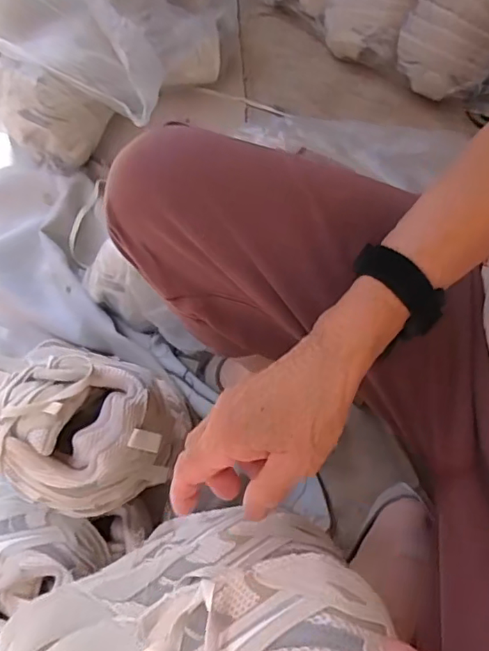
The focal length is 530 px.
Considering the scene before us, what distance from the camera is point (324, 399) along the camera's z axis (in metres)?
0.287

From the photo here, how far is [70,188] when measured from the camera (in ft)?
2.851

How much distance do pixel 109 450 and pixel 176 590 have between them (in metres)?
0.155

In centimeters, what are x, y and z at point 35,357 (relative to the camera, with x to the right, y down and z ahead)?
(-26.9, 4.2, 81.7)

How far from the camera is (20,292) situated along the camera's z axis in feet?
2.705

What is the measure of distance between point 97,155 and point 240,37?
0.355 metres

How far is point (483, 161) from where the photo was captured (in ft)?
0.934

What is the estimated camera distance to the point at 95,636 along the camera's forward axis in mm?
363

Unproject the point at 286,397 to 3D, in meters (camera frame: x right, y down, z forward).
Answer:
(0.027, 0.039, 0.291)

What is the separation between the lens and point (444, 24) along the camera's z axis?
0.853m

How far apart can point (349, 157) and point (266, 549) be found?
70.6 cm

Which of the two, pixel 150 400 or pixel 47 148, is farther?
pixel 47 148

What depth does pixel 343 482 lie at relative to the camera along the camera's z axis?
726mm

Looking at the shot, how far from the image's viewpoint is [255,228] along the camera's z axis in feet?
1.215

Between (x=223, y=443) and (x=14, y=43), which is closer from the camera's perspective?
(x=223, y=443)

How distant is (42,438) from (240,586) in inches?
9.37

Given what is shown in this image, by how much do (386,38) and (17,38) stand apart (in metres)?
0.593

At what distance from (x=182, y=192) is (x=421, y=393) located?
219 millimetres

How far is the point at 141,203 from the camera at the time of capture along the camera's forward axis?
374mm

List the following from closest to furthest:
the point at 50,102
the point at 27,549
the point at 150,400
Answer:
the point at 150,400
the point at 27,549
the point at 50,102

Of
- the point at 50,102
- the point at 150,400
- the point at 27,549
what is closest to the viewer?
the point at 150,400

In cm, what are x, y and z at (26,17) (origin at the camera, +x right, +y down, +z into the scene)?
(-29.2, -44.0, 83.1)

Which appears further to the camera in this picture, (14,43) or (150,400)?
(14,43)
